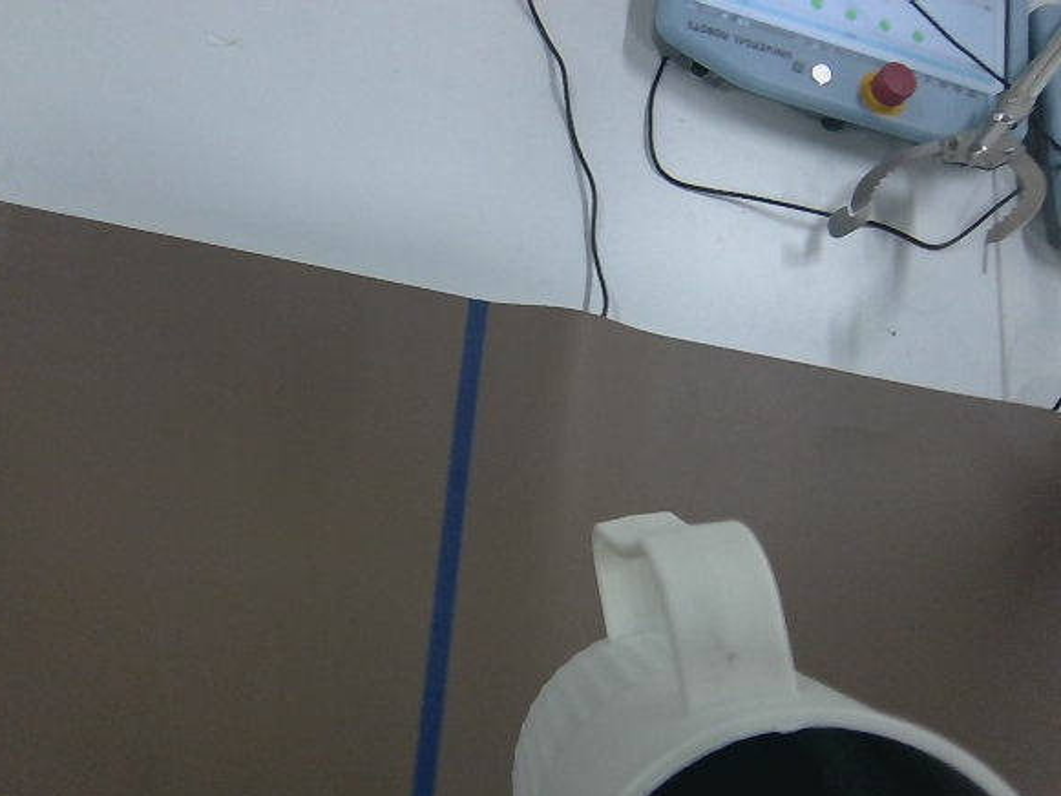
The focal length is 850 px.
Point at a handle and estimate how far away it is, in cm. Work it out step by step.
Location: (689, 583)
Opposite edges: (678, 520), (709, 705)
Size in the image = √((709 - 678)² + (705 - 520)²) = 188 px
Physical size ≈ 3.1 cm
Distance = focal length × physical size / size in the image = 850 × 3.1 / 188 = 14.0 cm
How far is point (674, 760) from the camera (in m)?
0.130
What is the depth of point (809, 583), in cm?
44.3
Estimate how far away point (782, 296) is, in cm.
60.2
